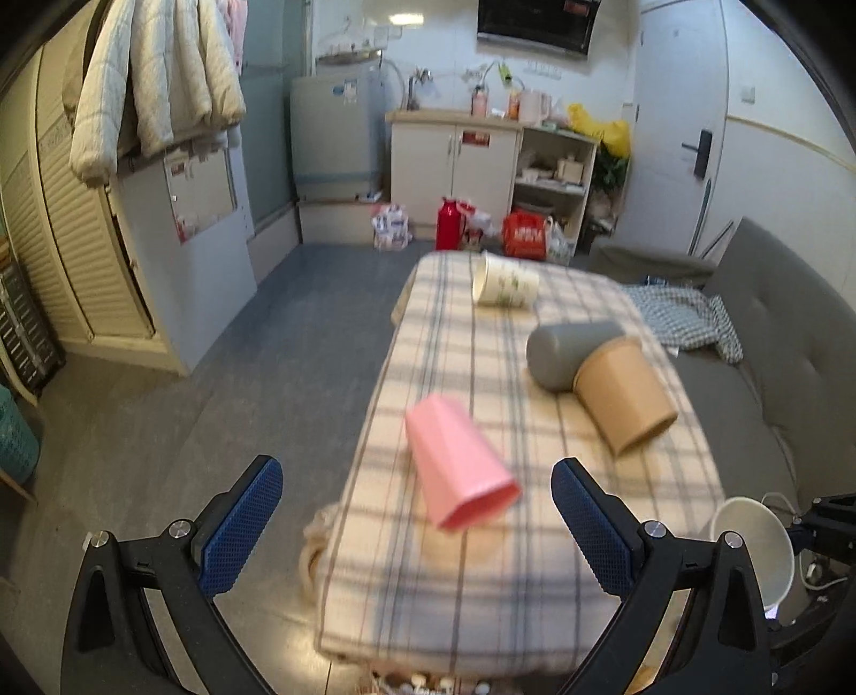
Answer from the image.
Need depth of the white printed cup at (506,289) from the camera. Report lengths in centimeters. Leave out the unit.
42
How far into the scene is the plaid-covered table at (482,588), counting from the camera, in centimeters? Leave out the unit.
19
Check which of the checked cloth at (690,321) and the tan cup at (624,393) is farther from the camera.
checked cloth
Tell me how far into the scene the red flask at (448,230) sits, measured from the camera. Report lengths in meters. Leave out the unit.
1.55
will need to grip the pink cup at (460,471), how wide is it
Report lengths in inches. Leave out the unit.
2
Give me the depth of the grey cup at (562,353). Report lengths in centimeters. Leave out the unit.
30
